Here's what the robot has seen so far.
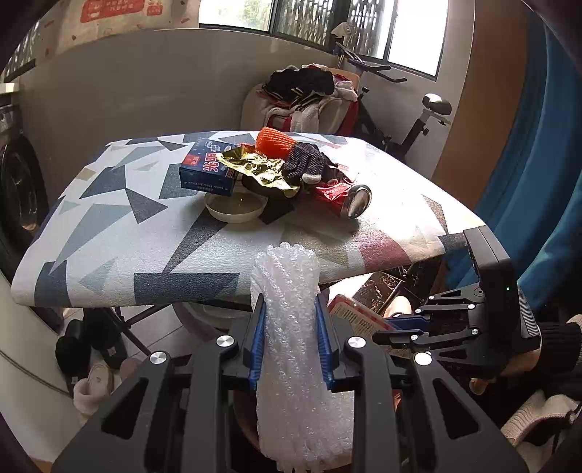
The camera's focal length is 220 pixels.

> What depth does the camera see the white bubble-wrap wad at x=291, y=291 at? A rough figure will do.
122 millimetres
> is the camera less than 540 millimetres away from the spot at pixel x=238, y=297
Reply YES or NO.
YES
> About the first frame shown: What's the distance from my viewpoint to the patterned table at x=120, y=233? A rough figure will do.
238 millimetres
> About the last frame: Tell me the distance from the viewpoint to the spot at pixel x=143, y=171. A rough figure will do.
368 millimetres
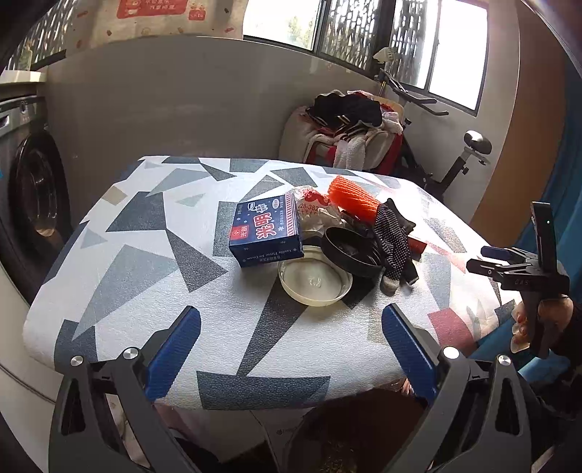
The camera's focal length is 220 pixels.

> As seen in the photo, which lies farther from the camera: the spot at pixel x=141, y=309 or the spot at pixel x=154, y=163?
The spot at pixel x=154, y=163
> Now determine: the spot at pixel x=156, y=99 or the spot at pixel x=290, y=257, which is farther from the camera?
The spot at pixel x=156, y=99
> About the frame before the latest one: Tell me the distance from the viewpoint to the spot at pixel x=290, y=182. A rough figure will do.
290 millimetres
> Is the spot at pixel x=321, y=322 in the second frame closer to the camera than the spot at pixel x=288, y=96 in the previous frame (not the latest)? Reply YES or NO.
YES
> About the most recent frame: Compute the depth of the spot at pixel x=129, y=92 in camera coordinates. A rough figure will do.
631 millimetres
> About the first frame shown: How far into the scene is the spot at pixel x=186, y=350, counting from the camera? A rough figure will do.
574 millimetres
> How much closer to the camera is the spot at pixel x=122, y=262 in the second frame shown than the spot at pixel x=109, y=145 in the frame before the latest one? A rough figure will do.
235 millimetres
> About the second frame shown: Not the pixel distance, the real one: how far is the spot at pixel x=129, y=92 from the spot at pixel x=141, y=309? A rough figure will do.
1022 millimetres
